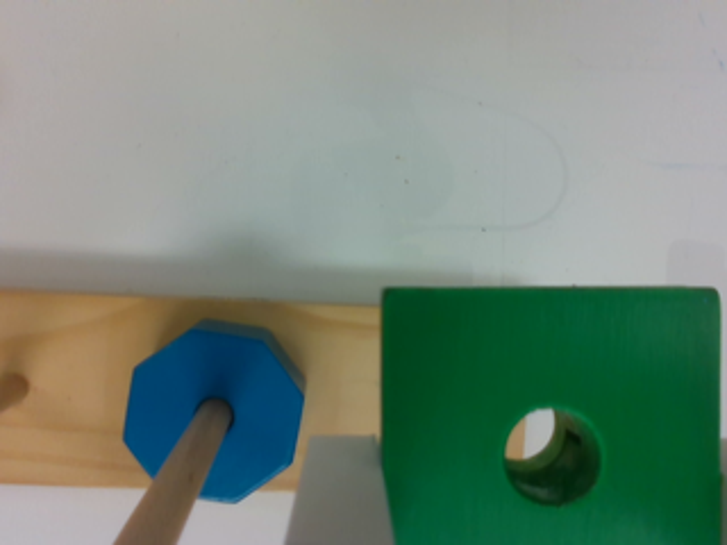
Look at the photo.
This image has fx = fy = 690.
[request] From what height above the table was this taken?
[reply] 33.0 cm
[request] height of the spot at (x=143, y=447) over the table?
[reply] 4.9 cm
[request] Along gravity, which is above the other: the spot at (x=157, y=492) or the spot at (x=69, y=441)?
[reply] the spot at (x=157, y=492)
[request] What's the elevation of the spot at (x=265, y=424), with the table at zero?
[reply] 4.8 cm
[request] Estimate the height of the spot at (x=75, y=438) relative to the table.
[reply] 1.5 cm
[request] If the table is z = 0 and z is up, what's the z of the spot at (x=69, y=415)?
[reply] 1.6 cm
